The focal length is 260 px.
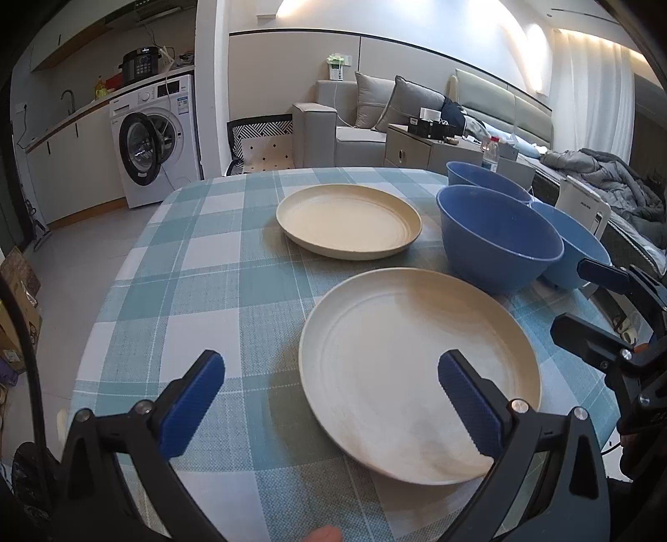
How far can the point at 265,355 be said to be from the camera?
198mm

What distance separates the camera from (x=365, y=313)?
0.226m

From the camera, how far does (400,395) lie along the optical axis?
16.9cm

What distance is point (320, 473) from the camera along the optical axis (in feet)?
0.424

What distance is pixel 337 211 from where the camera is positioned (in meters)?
0.382

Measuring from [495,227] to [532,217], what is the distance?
6.1cm

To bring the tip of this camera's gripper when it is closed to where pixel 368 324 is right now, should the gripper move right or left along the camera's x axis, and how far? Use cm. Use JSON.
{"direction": "right", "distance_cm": 3.3}

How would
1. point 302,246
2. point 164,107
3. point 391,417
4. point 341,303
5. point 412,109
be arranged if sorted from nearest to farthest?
point 391,417 → point 341,303 → point 302,246 → point 164,107 → point 412,109

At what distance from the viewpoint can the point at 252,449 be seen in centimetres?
13.8

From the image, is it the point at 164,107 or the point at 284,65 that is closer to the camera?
the point at 164,107

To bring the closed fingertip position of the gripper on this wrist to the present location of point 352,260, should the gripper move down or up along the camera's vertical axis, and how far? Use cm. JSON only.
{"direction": "up", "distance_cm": 5.4}

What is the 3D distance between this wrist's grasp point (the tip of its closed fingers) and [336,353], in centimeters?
6.6

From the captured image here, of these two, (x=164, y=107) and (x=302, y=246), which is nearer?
(x=302, y=246)

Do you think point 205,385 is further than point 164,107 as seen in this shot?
No

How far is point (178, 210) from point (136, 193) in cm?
147.5

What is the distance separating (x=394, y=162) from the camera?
1131mm

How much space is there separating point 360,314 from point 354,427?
0.102 metres

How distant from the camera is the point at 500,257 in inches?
7.61

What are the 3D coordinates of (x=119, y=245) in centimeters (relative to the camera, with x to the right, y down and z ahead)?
(-122.6, -17.7, 109.2)

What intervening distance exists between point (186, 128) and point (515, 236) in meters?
1.683

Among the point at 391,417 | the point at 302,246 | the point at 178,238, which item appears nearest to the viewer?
the point at 391,417

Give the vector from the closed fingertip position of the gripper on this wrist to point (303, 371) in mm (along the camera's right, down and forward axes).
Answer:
(-17, 26, 23)

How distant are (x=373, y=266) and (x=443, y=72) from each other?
2.508m

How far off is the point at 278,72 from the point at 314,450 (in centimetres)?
221.2

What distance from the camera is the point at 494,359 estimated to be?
0.616 feet

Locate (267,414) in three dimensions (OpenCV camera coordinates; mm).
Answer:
(-45, 99, 159)

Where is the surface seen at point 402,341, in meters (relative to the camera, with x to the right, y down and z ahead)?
(0.061, 0.055, 0.208)
